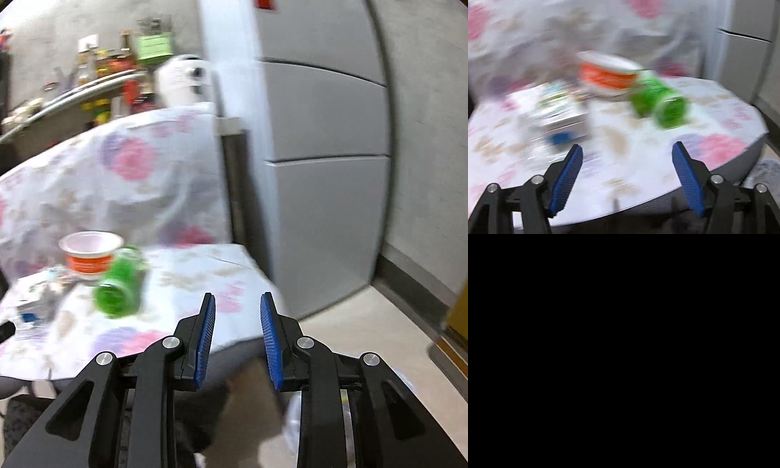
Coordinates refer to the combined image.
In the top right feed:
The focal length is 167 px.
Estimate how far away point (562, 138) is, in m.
0.233
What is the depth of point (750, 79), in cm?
74.3
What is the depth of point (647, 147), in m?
0.268
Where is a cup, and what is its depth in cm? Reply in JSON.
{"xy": [607, 76], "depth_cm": 33.9}
